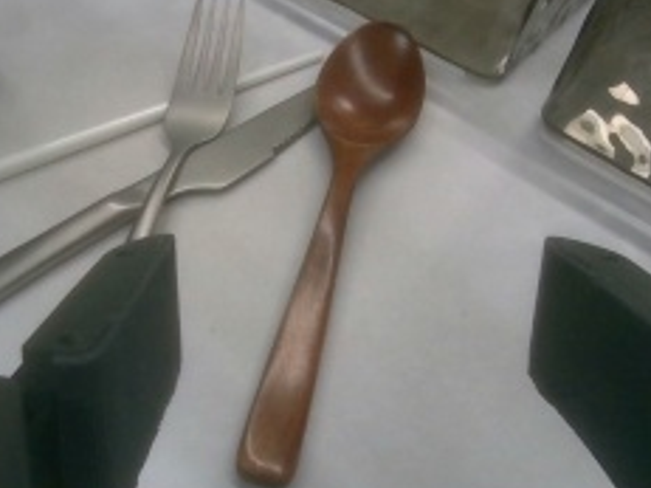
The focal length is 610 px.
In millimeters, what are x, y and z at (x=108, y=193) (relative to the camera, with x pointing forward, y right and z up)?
(210, -76, 18)

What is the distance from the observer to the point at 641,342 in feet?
0.250

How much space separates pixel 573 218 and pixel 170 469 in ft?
0.516

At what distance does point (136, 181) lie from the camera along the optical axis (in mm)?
214

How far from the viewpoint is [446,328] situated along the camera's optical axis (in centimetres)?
19.0

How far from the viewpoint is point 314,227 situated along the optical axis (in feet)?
0.685

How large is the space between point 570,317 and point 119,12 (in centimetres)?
24.9

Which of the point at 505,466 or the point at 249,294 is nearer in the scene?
the point at 505,466

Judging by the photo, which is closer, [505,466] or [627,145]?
[505,466]

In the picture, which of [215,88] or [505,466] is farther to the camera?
[215,88]

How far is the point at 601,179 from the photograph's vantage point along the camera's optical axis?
0.760 ft

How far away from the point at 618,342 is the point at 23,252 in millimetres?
171

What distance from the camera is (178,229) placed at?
0.203m

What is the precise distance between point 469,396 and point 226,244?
0.089m

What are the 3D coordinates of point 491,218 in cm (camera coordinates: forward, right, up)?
(21.7, 5.8, 0.9)

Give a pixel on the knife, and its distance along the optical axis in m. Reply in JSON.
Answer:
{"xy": [29, 272], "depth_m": 0.185}

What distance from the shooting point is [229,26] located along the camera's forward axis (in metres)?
0.263

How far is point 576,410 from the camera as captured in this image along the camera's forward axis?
9.1 cm
